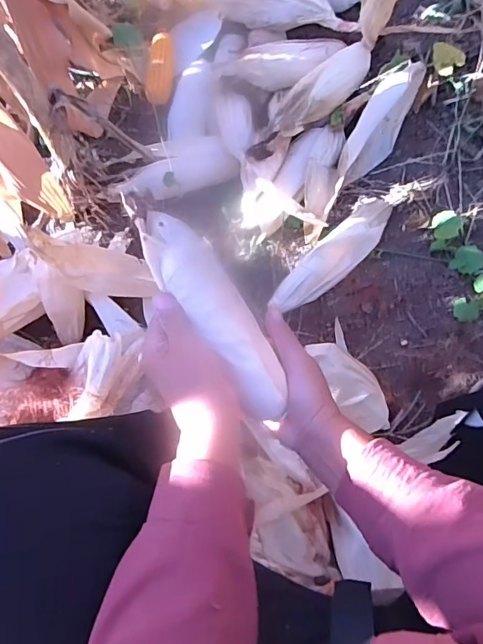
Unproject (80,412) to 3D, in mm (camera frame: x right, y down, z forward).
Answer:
(-196, 109, 579)

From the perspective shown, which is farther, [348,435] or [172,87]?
[172,87]

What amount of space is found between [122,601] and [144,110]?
759 millimetres

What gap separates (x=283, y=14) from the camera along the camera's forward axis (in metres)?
0.762

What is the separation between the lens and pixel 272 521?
1.899 feet

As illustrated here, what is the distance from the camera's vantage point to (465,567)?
32.9cm

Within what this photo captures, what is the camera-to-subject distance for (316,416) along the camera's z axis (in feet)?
1.335

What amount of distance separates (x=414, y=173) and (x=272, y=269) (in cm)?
27.0

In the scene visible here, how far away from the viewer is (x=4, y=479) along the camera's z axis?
330mm

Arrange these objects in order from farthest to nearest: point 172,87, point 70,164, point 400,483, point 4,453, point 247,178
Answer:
1. point 172,87
2. point 247,178
3. point 70,164
4. point 400,483
5. point 4,453

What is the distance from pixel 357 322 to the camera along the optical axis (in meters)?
0.728

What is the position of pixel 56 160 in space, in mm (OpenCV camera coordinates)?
(-261, -230, 660)

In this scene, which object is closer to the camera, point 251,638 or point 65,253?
point 251,638

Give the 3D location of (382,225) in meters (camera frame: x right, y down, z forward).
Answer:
(0.220, -0.151, 0.722)

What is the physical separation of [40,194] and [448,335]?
0.621m

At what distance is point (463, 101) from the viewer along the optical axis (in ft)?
2.327

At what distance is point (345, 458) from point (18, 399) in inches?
16.85

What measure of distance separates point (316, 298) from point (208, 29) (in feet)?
1.745

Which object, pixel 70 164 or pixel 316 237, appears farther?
pixel 316 237

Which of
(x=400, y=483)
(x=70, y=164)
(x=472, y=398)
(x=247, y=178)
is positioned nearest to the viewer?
(x=400, y=483)

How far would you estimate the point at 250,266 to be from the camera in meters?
0.781

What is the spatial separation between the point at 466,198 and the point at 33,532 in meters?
0.703

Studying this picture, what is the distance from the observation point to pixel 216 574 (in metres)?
0.330
